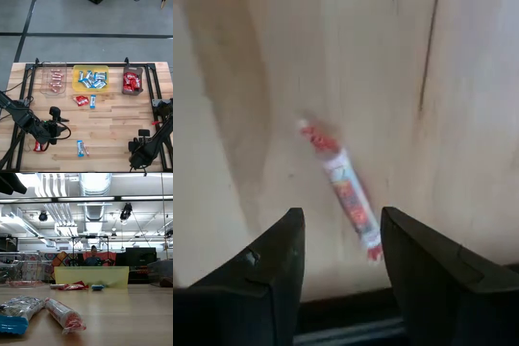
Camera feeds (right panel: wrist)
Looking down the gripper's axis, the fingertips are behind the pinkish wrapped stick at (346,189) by 38 mm.
